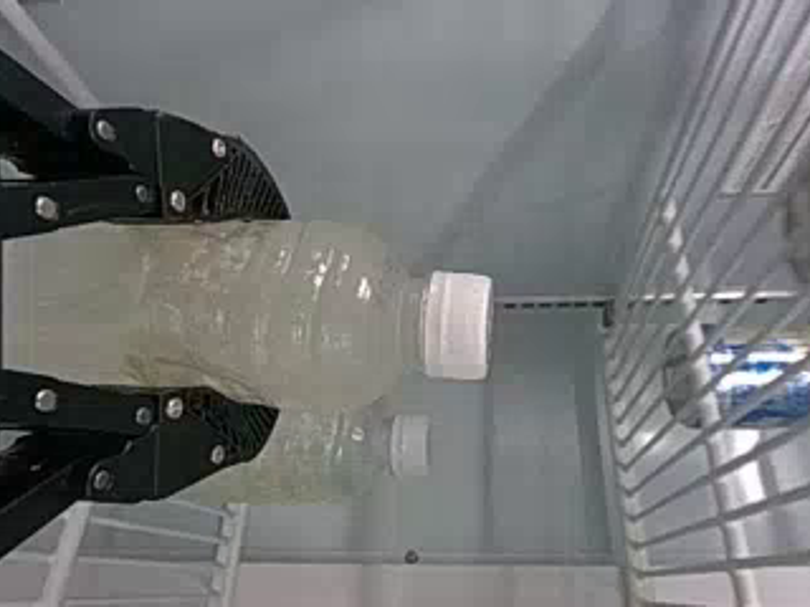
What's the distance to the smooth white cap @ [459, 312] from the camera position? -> 14.9 centimeters
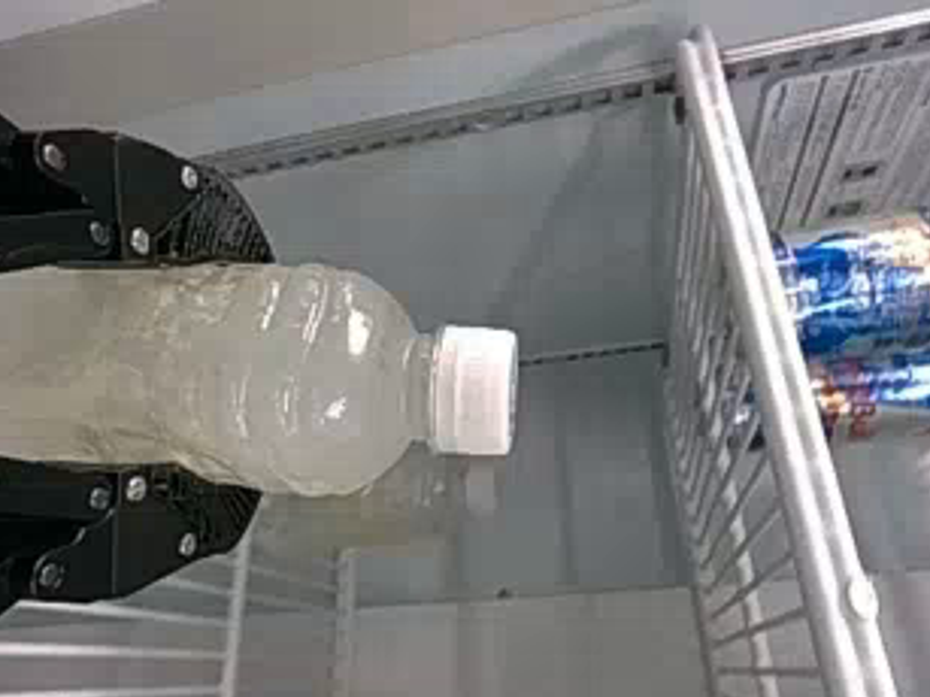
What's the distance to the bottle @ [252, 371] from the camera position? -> 13.7 centimeters
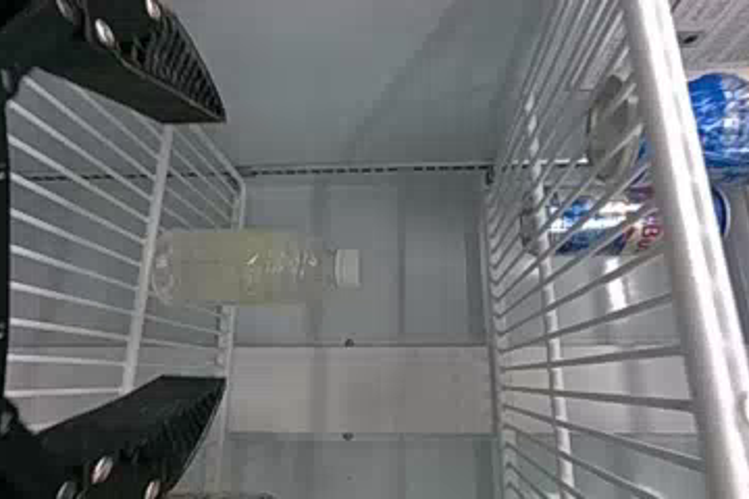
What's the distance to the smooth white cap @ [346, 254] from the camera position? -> 33.6 centimeters
